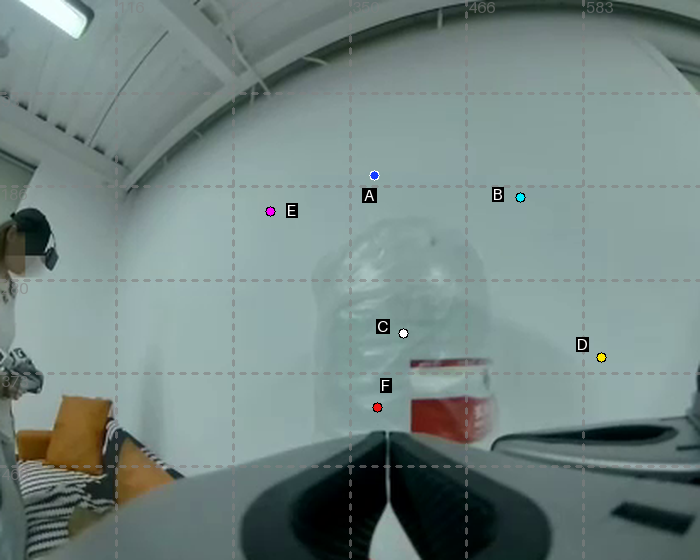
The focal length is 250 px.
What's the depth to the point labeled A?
778 mm.

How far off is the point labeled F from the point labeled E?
887 mm.

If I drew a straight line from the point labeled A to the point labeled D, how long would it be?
774 mm.

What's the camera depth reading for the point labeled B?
536 mm.

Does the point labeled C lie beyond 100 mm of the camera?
Yes.

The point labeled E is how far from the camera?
968 mm.

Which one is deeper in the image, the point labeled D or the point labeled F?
The point labeled D.

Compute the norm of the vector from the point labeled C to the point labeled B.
524 mm.

